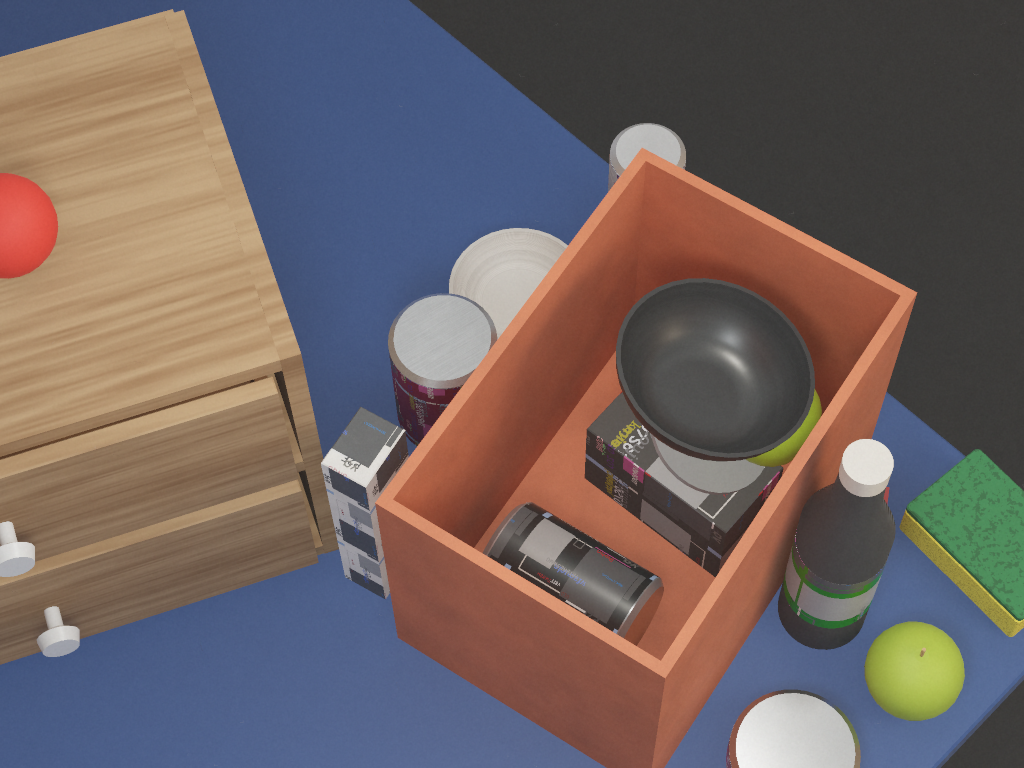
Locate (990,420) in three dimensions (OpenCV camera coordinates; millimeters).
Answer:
(518, 40, 2264)

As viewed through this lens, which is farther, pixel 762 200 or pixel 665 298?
pixel 762 200

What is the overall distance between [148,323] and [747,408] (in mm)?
383

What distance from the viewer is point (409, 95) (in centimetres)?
163.9

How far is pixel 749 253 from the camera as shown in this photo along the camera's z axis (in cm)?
135.9

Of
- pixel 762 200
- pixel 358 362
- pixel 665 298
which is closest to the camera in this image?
pixel 665 298

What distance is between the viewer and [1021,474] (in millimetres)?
2234

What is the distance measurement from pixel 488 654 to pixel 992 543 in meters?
0.355

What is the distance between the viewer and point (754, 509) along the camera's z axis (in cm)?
139.9

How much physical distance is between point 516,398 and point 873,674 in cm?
29.5

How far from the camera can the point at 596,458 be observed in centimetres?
143.5

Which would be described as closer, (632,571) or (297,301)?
(632,571)

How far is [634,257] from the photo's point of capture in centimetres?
144.0

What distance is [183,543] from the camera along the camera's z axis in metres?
1.342

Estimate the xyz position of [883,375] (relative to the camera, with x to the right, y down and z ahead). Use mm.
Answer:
(241, -6, 1354)

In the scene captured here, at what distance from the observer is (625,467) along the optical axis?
4.627ft

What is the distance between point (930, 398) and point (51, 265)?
1271 millimetres

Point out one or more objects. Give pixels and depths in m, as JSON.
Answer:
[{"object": "can", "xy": [435, 356], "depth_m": 1.404}, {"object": "box", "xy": [358, 490], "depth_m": 1.290}]
